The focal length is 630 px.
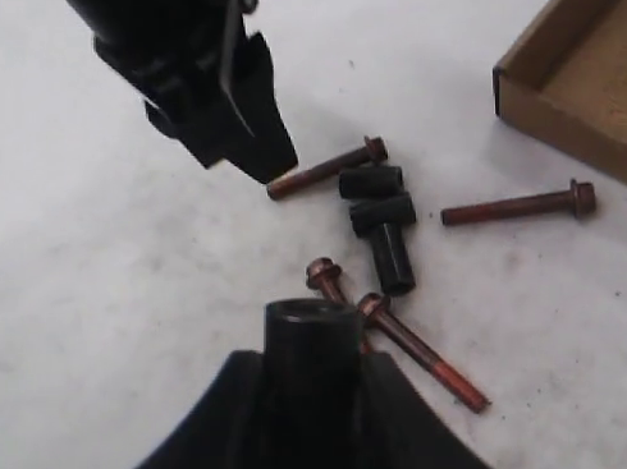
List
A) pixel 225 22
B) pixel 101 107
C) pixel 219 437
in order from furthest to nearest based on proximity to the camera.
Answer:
pixel 101 107
pixel 225 22
pixel 219 437

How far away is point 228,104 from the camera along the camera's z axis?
0.699 feet

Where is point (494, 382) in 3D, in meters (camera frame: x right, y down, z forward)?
(0.085, 0.069, 0.296)

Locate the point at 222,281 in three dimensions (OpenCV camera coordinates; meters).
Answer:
(-0.052, 0.027, 0.359)

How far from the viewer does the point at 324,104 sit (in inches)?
15.67

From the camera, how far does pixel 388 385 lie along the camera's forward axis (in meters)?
0.10

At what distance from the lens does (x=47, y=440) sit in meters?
0.34

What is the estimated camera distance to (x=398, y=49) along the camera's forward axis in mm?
401

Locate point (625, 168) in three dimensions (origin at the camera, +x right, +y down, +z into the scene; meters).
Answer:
(0.153, -0.033, 0.311)

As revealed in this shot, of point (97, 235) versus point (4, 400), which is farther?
point (97, 235)

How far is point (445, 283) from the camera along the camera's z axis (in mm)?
324

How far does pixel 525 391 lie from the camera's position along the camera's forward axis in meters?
0.29

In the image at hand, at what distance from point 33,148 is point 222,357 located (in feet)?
0.74

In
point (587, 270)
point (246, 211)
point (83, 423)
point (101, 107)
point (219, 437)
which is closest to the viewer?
point (219, 437)

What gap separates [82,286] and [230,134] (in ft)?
0.65

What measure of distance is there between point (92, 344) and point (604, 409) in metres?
0.27

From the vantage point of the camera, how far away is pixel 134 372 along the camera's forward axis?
13.69 inches

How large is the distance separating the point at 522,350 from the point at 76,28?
1.352ft

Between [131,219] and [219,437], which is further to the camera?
[131,219]

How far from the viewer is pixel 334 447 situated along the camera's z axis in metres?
0.11

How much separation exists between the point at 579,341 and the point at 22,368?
0.30m

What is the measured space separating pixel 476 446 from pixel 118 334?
0.20 metres

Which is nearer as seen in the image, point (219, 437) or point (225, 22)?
point (219, 437)
